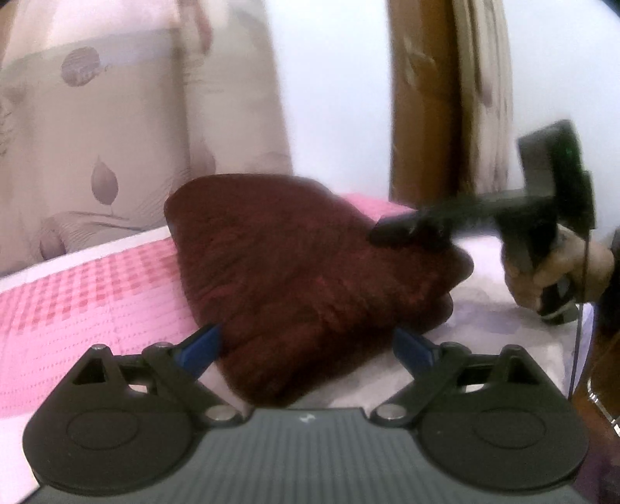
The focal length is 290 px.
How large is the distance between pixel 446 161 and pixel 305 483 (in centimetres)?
125.5

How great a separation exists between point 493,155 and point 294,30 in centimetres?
101.9

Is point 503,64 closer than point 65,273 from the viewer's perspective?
No

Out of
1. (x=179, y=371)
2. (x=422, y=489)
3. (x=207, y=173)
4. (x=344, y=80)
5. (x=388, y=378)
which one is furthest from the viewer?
(x=344, y=80)

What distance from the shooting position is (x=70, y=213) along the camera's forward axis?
0.38 metres

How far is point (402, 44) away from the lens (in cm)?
71.6

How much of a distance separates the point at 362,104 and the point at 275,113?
0.30 metres

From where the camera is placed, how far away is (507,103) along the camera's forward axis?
100.1cm

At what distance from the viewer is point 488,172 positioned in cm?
106.7

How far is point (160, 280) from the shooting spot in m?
0.32

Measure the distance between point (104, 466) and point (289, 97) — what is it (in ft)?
2.27

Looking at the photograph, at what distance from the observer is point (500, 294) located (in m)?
0.27

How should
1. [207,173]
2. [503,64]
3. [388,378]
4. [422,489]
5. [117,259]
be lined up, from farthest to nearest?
1. [503,64]
2. [207,173]
3. [117,259]
4. [388,378]
5. [422,489]

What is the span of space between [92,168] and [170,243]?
0.687 feet

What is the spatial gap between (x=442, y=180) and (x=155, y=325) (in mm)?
1170

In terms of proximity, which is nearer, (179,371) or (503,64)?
(179,371)

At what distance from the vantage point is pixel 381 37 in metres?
0.66

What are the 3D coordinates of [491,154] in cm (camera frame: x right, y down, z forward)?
(81.1, -46.9, 103.6)

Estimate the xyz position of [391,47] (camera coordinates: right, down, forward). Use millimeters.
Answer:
(260, -666, 699)

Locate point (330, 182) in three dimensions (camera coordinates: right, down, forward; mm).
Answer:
(58, -205, 748)

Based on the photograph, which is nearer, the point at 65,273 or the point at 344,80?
the point at 65,273

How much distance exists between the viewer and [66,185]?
0.36 metres

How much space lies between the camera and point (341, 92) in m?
0.67
